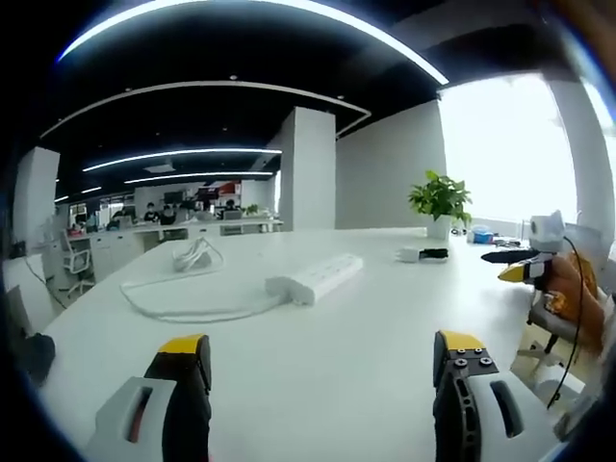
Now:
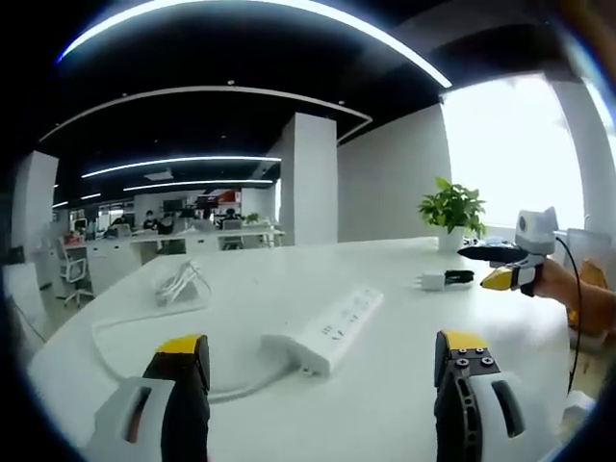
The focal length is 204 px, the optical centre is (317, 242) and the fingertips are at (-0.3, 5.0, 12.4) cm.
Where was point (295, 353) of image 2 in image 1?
[289, 289]
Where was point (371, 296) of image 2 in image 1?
[353, 260]
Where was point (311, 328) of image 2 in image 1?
[302, 272]
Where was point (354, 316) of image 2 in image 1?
[337, 269]
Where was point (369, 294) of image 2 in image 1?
[351, 259]
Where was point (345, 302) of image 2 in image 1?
[330, 262]
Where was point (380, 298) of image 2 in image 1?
[360, 262]
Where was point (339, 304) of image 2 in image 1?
[325, 263]
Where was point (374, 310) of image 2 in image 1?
[355, 269]
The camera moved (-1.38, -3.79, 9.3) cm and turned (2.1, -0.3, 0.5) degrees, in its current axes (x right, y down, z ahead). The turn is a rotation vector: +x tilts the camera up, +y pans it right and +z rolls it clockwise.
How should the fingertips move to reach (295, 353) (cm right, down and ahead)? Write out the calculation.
Same point in image 1: (289, 289)
Lens distortion: too large to triangulate
Depth by eye: about 18.6 cm
Right of the camera: about -2.3 cm
Down from the camera: about 11.4 cm
Offset = (right, down, depth) - fingertips = (-2.3, 11.4, 18.6) - (-0.3, 5.0, 12.4) = (-2.0, 6.4, 6.2) cm
Would the fingertips close on that exact spot? no
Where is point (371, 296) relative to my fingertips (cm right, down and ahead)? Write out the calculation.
Same point in image 1: (353, 260)
Lens distortion: too large to triangulate
Depth by eye: about 30.7 cm
Right of the camera: about 8.5 cm
Down from the camera: about 8.7 cm
Offset = (right, down, depth) - fingertips = (8.5, 8.7, 30.7) - (-0.3, 5.0, 12.4) = (8.8, 3.7, 18.3) cm
Would the fingertips close on that exact spot? no
